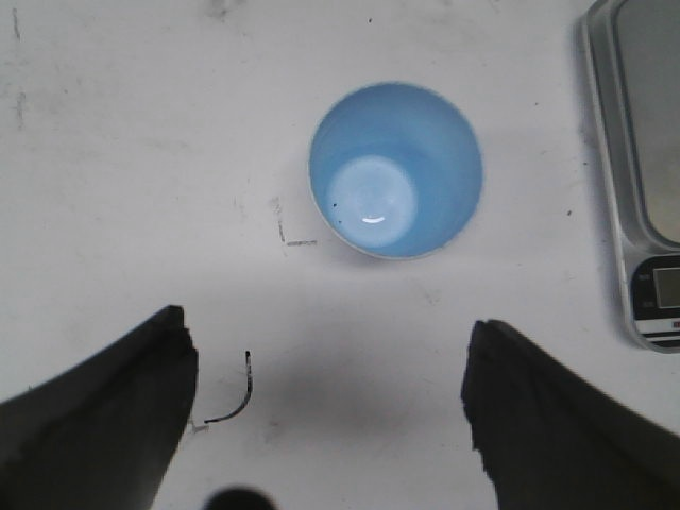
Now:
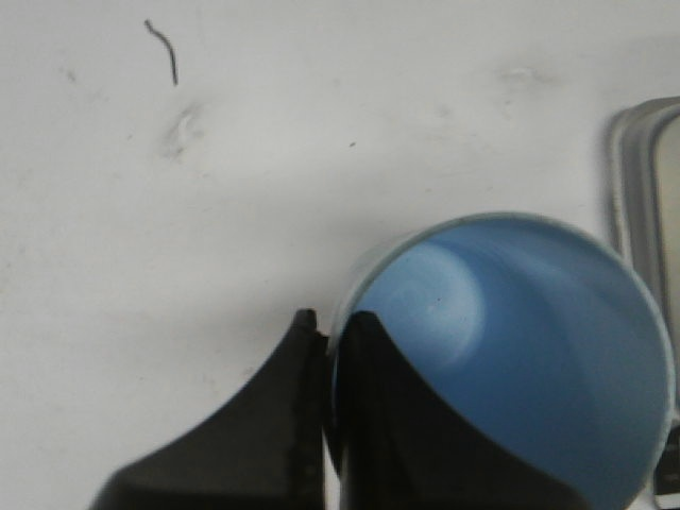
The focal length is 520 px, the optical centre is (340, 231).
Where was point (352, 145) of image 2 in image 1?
[369, 22]
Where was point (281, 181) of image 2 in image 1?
[308, 45]
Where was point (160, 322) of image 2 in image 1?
[195, 152]
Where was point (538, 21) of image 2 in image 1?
out of view
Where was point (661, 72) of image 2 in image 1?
out of view
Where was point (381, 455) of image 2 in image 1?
on the gripper
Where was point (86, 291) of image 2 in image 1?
[132, 121]
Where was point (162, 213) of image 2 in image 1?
[204, 61]
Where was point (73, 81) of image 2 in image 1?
out of view
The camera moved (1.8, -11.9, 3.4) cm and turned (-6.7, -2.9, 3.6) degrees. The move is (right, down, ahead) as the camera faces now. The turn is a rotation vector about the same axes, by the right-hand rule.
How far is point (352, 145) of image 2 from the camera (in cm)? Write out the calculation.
Match in image 1: (369, 22)
Lens distortion: small
With the camera's turn undone = (369, 22) rotated by (6.7, 2.9, -3.6) degrees = (382, -56)
Parallax in y = -56 - 145 = -201 px
Pixels from centre = -56 - 231 = -287 px
Depth = (focal length * move down - pixels from centre * move ahead) / parallax = (520 * (-11.9) - (-287) * 3.4) / (-201) = (-6188 - (-975.8)) / (-201) = -5212.2 / (-201) = 25.9 cm
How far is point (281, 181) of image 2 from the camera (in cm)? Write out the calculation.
Match in image 1: (308, 45)
Lens distortion: small
With the camera's turn undone = (308, 45) rotated by (6.7, 2.9, -3.6) degrees = (319, -25)
Parallax in y = -25 - 181 = -206 px
Pixels from centre = -25 - 231 = -256 px
Depth = (focal length * move down - pixels from centre * move ahead) / parallax = (520 * (-11.9) - (-256) * 3.4) / (-206) = (-6188 - (-870.4)) / (-206) = -5317.6 / (-206) = 25.8 cm
